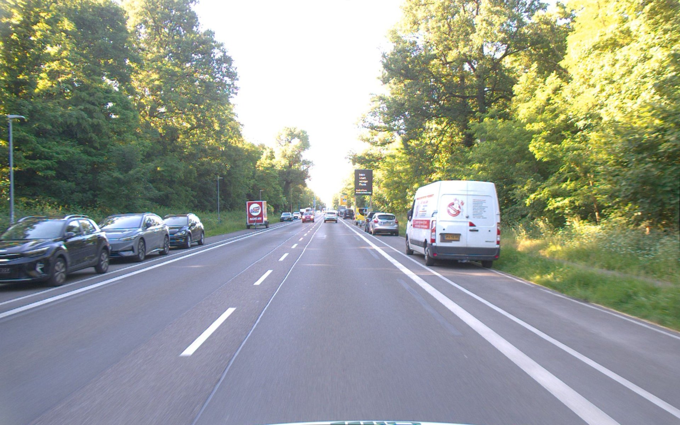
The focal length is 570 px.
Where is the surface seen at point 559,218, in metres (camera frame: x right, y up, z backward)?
(10.21, -0.44, -27.37)

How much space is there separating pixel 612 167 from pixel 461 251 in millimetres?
6971

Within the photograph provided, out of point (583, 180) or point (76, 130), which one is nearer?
point (583, 180)

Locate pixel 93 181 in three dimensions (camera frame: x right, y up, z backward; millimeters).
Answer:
(-16250, 1711, -36874)

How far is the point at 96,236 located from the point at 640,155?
1560cm

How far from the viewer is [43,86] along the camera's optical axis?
3390 centimetres

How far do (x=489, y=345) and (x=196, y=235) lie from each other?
21.6 metres

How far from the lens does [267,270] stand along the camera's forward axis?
15.1 m

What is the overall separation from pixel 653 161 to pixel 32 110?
30200 mm

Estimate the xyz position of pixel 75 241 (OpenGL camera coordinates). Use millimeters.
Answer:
(-6424, -731, -13629)

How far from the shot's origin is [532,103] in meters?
30.1

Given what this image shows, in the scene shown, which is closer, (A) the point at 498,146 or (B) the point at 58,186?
(A) the point at 498,146

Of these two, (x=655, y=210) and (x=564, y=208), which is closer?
(x=655, y=210)

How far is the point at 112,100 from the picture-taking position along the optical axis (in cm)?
3819

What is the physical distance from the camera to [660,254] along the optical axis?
49.9 ft

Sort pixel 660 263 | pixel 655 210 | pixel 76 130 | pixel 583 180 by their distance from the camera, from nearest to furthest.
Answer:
pixel 660 263 < pixel 655 210 < pixel 583 180 < pixel 76 130

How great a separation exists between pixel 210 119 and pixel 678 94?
146 feet

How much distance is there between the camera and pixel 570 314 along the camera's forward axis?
9048 millimetres

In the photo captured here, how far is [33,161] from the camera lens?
33.4 meters

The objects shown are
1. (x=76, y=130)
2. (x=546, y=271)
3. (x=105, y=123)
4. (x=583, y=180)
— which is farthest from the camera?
(x=105, y=123)

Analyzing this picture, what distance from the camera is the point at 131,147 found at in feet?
119

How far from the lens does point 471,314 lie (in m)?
8.78

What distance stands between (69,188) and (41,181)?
1.75 meters
